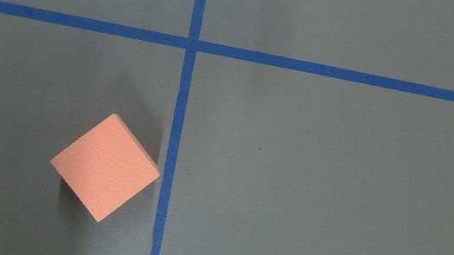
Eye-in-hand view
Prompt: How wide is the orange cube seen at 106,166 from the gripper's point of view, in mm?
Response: About 62 millimeters.

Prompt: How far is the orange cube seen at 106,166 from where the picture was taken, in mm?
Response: About 307 millimeters.

